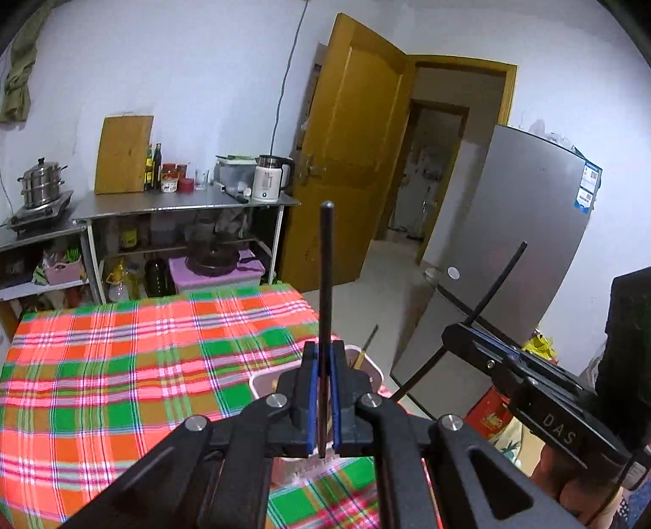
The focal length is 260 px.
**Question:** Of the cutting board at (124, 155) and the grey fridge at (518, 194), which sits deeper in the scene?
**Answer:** The cutting board, I'd say.

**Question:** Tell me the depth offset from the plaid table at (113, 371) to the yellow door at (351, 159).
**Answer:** The yellow door at (351, 159) is 1308 millimetres farther back.

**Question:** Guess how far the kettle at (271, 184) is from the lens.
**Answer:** The kettle at (271, 184) sits about 1249 millimetres away.

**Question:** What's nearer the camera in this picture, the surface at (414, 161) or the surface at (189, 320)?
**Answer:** It's the surface at (189, 320).

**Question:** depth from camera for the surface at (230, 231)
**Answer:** Roughly 1549 millimetres.

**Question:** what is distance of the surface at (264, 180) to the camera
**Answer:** It's 1230 millimetres away.

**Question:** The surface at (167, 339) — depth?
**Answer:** Depth: 405 millimetres.

